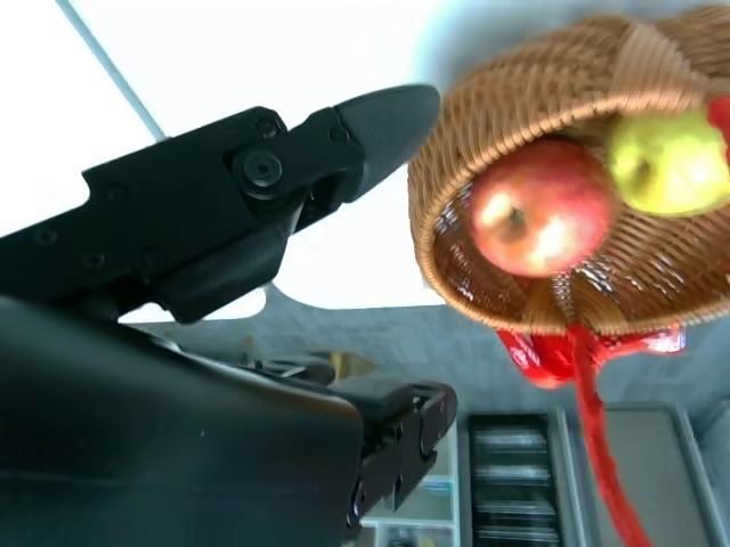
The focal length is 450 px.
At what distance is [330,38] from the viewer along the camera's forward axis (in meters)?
0.237

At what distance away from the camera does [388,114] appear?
98 mm

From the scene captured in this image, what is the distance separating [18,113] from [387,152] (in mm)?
309

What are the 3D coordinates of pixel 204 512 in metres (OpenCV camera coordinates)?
(-0.025, 0.036, 0.068)

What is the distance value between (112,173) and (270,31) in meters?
0.195

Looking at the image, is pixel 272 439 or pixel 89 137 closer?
pixel 272 439

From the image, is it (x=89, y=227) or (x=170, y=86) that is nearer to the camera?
(x=89, y=227)

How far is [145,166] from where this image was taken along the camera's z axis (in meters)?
0.076

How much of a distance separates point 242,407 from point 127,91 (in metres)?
0.270

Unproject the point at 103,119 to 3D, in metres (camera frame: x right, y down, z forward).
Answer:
(-0.172, -0.102, 0.288)

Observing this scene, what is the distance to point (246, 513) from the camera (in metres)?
0.072

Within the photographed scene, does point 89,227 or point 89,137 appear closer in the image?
point 89,227

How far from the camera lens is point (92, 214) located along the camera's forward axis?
71 mm

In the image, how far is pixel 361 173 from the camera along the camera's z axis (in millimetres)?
92

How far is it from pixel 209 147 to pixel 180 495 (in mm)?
58

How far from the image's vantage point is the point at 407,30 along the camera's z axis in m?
0.231

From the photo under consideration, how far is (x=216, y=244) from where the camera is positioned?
76 mm
